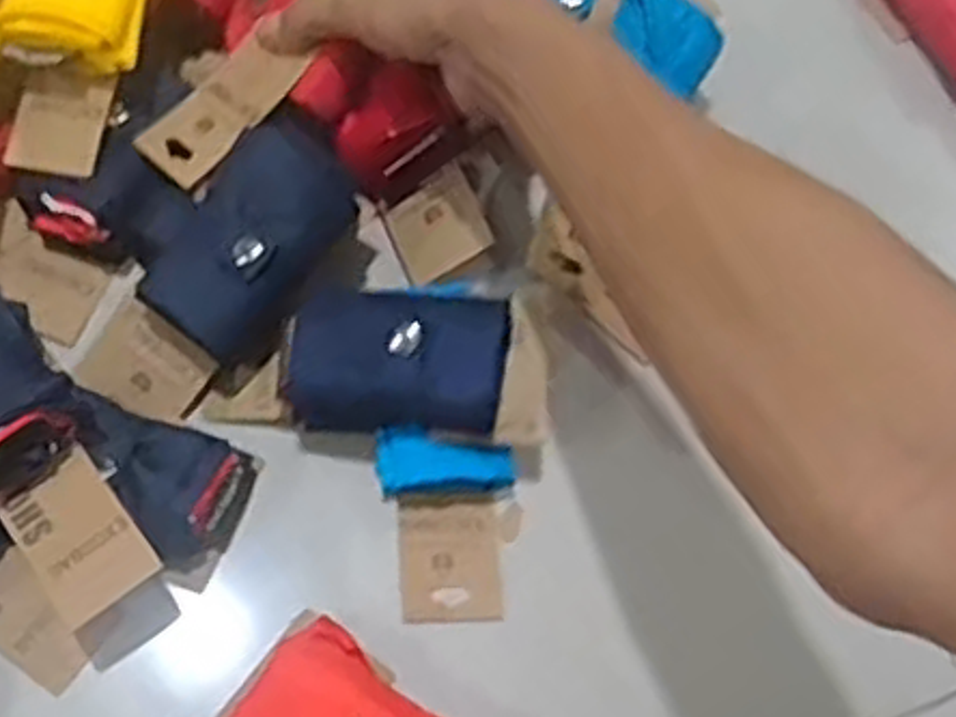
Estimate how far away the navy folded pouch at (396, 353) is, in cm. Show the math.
Edge pixels: (286, 357), (505, 370)
Real size ≈ 9.4 cm
Size in pixels = sqrt((505 - 286)^2 + (370 - 357)^2) = 219 px
Focal length ≈ 1190 px
Depth = focal length * real size / size in pixels = 1190 * 9.4 / 219 = 51.1 cm
